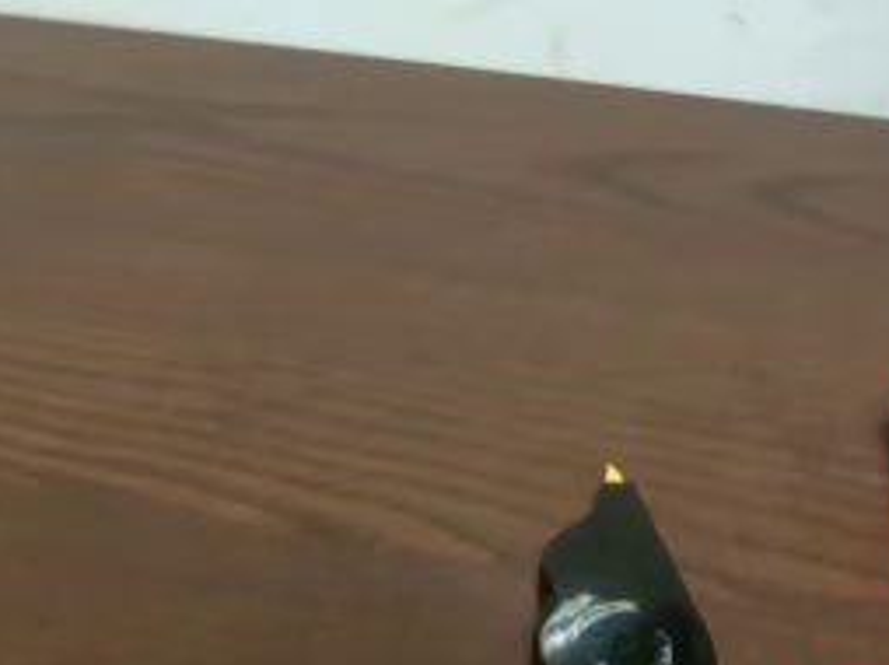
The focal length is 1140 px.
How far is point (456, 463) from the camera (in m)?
0.361
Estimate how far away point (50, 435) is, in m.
0.361
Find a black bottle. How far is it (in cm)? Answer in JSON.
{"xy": [621, 645], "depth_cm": 27.8}
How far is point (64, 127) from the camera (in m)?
0.538
